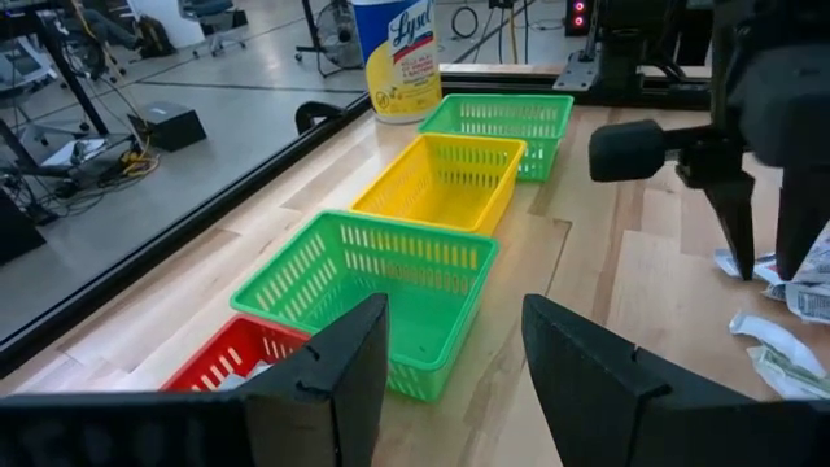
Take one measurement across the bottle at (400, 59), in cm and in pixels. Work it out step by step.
Physical size ≈ 10.0 cm
Endpoints: (365, 63), (437, 56)
Apparent size = √((437 − 365)² + (63 − 56)²) = 72 px
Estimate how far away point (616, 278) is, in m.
0.322
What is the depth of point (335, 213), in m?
0.337
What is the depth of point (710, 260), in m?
0.325
